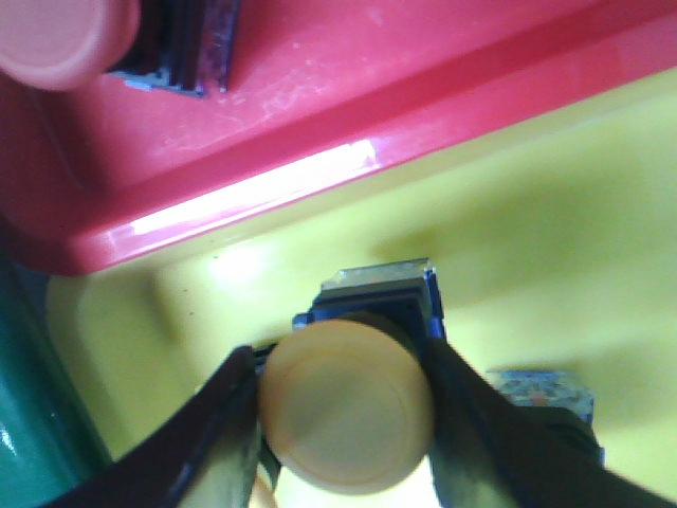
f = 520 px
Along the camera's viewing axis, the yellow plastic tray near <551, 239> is 7.3 inches out.
